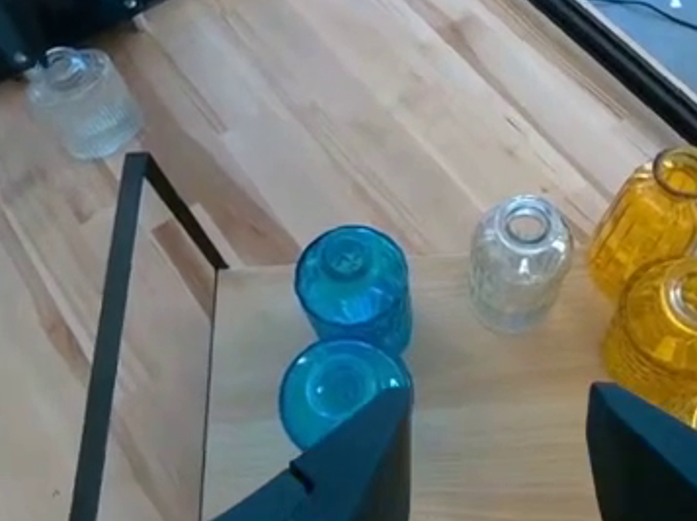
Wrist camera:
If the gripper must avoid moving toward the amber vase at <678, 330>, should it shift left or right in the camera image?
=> Left
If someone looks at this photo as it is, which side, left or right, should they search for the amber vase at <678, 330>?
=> Right
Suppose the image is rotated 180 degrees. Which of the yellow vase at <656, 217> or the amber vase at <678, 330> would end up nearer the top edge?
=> The amber vase
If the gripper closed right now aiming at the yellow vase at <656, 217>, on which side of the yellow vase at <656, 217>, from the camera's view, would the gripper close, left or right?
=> Left
